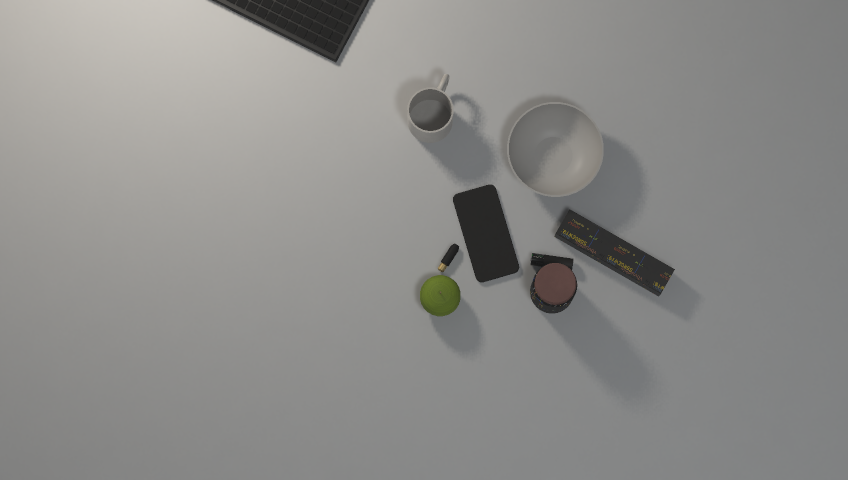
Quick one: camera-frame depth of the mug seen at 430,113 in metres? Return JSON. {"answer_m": 3.83}
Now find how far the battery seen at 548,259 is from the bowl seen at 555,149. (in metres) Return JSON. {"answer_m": 0.19}
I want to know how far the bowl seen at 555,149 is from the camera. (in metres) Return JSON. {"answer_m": 3.82}
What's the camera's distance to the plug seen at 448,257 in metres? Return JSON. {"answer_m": 3.78}
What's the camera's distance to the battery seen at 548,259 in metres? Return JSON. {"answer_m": 3.77}
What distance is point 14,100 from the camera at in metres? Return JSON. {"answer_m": 3.83}
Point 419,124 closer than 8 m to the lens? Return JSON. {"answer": true}
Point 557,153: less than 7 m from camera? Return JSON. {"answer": true}
